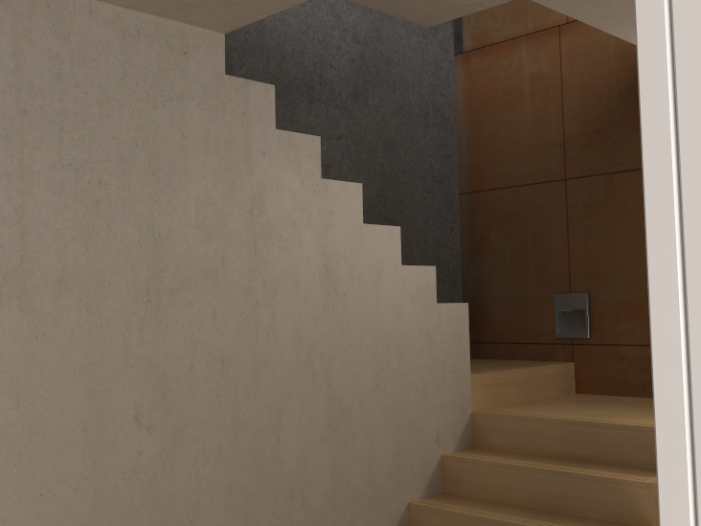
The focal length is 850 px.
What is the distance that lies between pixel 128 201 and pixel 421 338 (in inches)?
64.8

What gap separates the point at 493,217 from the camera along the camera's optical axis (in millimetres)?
5397

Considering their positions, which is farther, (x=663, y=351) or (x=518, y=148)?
(x=518, y=148)

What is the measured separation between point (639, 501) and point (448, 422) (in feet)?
3.34

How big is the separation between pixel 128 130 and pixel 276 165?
0.67 m

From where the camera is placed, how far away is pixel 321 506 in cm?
351

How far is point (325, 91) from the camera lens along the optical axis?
15.6ft

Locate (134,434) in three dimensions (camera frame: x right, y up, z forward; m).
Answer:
(-0.74, -0.59, 2.91)

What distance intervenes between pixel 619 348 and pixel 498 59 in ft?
6.41

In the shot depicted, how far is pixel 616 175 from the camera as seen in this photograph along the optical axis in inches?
189

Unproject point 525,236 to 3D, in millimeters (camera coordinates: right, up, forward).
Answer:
(1074, 165, 5228)

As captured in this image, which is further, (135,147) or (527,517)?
(527,517)

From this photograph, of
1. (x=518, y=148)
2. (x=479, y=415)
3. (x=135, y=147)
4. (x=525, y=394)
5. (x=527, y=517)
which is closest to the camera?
(x=135, y=147)

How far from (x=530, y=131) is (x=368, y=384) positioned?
2.24m

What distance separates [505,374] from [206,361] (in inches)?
75.2

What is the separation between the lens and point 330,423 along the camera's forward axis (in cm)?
357

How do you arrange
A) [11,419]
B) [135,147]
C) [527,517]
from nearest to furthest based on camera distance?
[11,419], [135,147], [527,517]

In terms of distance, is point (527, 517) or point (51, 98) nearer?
point (51, 98)

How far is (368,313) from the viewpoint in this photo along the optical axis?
12.4 ft

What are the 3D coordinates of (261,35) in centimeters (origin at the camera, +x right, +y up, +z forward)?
(-47, 120, 446)

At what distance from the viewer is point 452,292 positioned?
5.49 m

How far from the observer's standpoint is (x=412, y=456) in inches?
154

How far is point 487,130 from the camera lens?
544 centimetres
